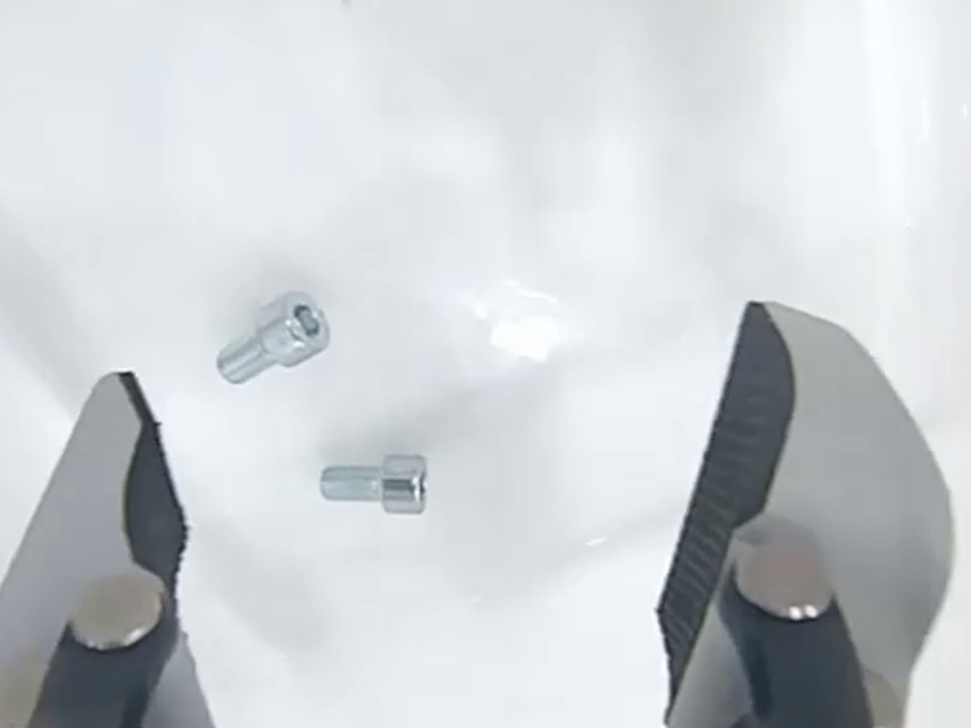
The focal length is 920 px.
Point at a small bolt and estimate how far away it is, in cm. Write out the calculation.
Position in the image: (396, 478)
Edges: (320, 484), (425, 484)
Span in the image = 425 − 320 = 105 px
Physical span ≈ 2.3 cm
Distance from the camera = focal length × physical span / span in the image = 920 × 2.3 / 105 = 20.2 cm
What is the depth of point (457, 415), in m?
0.199
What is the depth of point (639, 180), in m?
0.172
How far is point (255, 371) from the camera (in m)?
0.186
